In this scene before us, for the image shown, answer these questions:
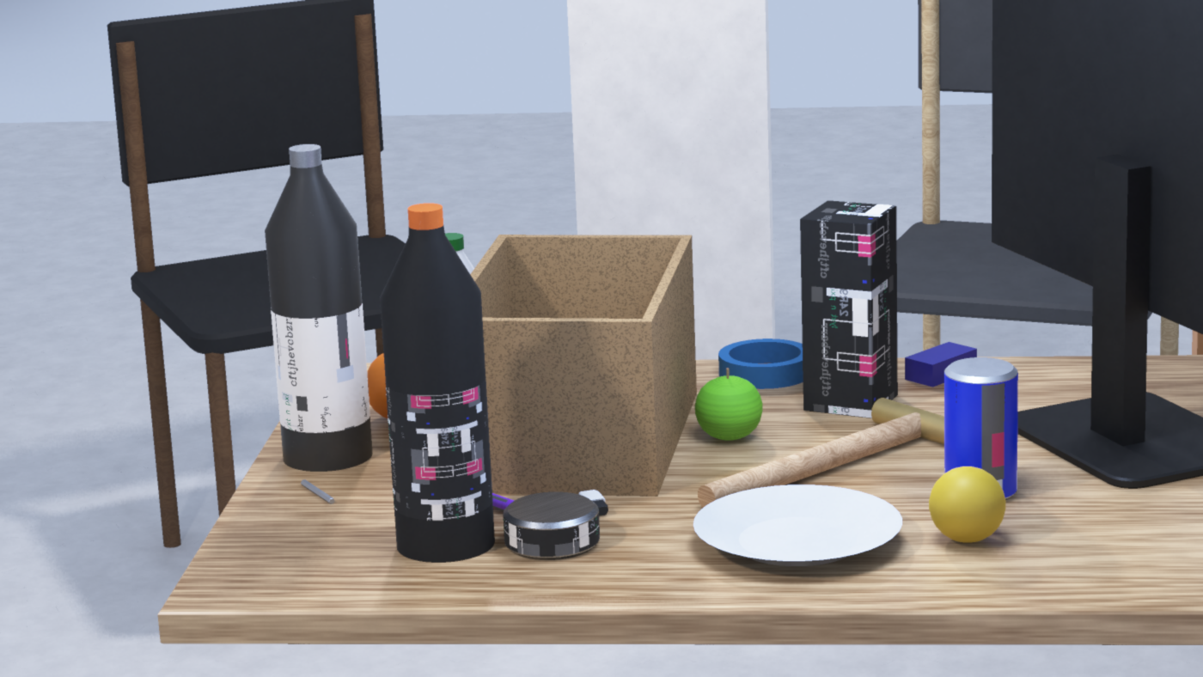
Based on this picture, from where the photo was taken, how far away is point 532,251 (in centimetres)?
272.6

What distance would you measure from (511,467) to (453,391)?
0.692 feet

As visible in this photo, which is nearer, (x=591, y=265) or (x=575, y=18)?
(x=591, y=265)

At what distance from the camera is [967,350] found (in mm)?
2779

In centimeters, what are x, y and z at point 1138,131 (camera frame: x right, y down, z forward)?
(49.8, -19.2, 246.4)

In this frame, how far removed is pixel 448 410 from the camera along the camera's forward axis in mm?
2298

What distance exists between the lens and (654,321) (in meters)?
2.441

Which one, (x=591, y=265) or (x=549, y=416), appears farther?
(x=591, y=265)

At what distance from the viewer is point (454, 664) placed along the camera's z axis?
379.1 centimetres

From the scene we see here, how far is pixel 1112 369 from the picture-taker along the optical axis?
2519 mm

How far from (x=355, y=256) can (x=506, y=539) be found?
0.352m

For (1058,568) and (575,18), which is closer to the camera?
(1058,568)

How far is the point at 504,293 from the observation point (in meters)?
2.720

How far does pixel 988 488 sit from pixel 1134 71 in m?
0.435

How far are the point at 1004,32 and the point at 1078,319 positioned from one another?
1.176m

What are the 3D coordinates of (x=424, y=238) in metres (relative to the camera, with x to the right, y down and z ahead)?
(-0.152, -0.086, 2.279)

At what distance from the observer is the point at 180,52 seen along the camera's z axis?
13.370ft
